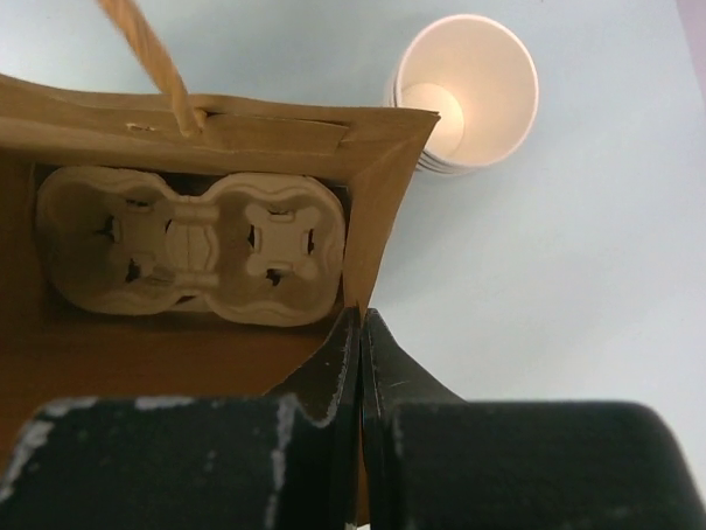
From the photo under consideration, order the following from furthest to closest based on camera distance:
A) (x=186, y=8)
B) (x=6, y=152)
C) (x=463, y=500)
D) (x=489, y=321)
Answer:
(x=489, y=321) → (x=186, y=8) → (x=6, y=152) → (x=463, y=500)

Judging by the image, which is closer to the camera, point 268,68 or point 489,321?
point 268,68

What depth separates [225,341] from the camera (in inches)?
11.86

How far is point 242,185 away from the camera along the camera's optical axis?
285mm

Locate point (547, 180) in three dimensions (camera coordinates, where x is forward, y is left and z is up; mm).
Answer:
(415, -180, 79)

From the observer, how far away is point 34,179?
0.285 metres

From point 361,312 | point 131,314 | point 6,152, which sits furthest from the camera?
point 131,314

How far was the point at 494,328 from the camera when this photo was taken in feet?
1.377

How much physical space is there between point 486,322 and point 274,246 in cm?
22.0

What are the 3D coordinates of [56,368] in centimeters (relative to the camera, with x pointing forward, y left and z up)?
(25.6, 16.6, -5.8)

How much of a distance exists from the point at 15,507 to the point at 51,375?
264 millimetres

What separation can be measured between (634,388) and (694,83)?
30.5cm

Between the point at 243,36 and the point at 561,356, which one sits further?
the point at 561,356

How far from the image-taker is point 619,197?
16.81 inches

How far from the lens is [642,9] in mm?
415

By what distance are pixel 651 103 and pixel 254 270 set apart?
404mm

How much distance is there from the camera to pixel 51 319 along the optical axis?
0.307 meters

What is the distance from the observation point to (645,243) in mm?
435

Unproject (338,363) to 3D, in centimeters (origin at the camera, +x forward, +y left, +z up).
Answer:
(9.6, 0.3, -2.0)

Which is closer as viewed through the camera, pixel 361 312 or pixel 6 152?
pixel 361 312

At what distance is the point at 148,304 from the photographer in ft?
1.027

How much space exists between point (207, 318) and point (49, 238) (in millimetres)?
112

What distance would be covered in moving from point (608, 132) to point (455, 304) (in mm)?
219
